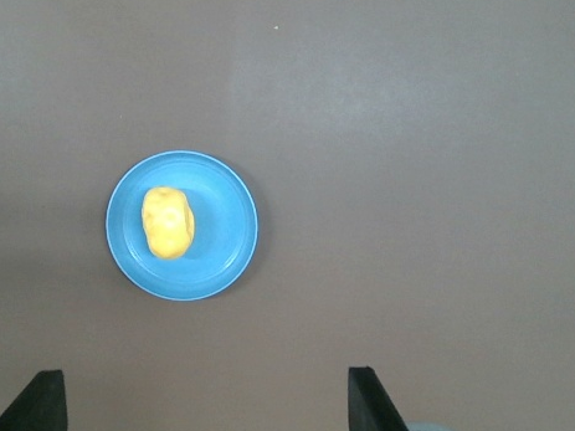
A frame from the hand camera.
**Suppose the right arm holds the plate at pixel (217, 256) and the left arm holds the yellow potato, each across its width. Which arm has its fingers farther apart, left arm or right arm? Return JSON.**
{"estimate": "right arm"}

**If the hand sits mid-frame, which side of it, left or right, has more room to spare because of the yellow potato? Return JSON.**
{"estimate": "right"}

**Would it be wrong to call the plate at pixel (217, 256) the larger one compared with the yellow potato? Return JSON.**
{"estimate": "no"}

